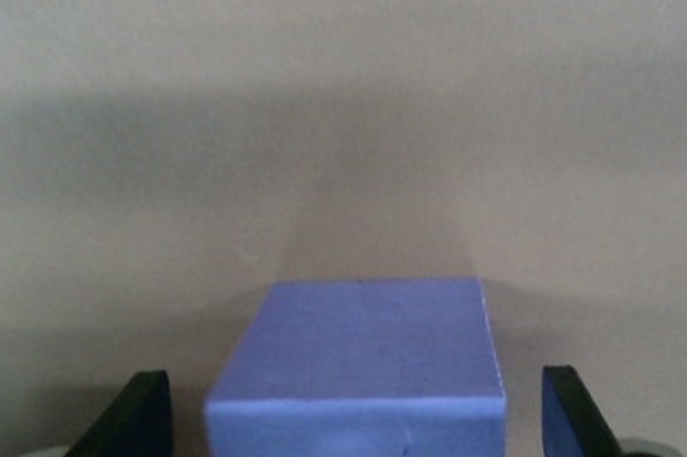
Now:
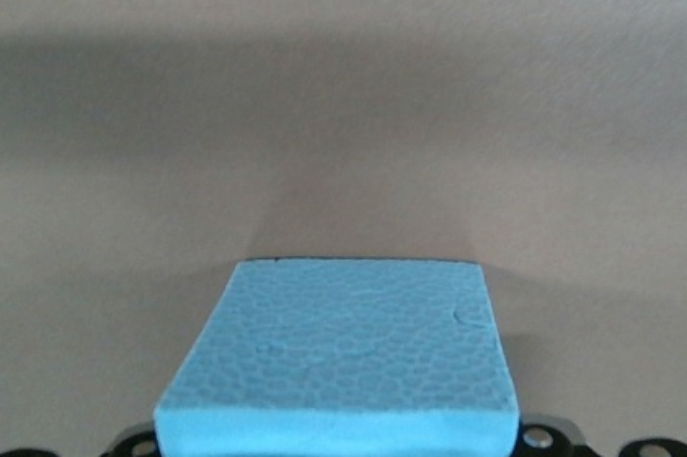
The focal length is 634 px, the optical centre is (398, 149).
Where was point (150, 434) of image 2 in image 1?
on the gripper
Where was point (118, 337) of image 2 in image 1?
[157, 102]
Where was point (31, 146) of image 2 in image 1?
out of view
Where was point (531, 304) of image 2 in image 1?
[544, 40]
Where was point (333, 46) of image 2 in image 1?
out of view
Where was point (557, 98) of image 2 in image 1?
out of view
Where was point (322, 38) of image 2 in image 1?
out of view
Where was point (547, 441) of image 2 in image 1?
on the gripper
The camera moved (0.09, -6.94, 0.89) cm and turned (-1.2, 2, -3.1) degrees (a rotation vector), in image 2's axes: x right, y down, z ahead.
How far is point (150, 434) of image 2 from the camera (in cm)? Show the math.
Same point in image 1: it moves with the camera, so can't triangulate
Estimated depth: about 11.5 cm
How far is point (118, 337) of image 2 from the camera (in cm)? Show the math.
Same point in image 1: (157, 102)
Lens distortion: small
Without the rotation = (157, 102) rotated by (1.2, -2, 3.1) degrees = (134, 74)
Shift in y = 74 - 337 = -263 px
Pixels from centre = 74 - 149 = -75 px
Depth = (focal length * move down - pixels from centre * move ahead) / shift = (634 * (-6.94) - (-75) * 0.89) / (-263) = (-4399.96 - (-66.75)) / (-263) = -4333.21 / (-263) = 16.5 cm
